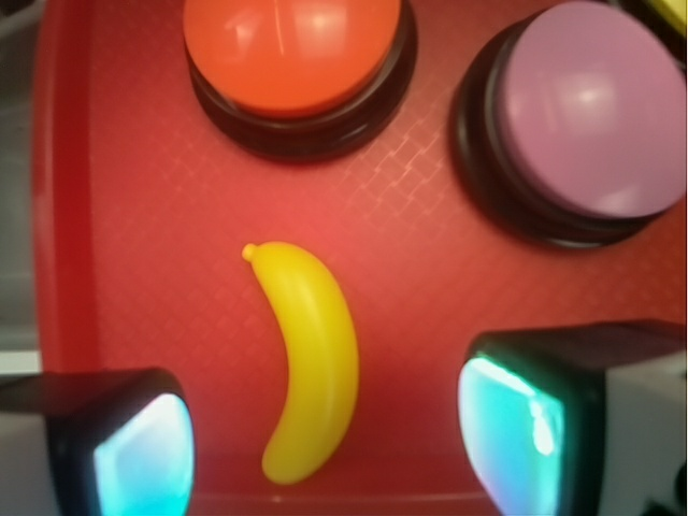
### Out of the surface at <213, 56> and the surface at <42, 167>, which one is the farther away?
the surface at <42, 167>

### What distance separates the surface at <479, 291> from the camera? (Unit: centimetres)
about 13.2 centimeters

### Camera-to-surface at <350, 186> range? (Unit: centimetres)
about 13.6 centimeters

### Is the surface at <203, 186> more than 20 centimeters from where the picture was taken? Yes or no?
no

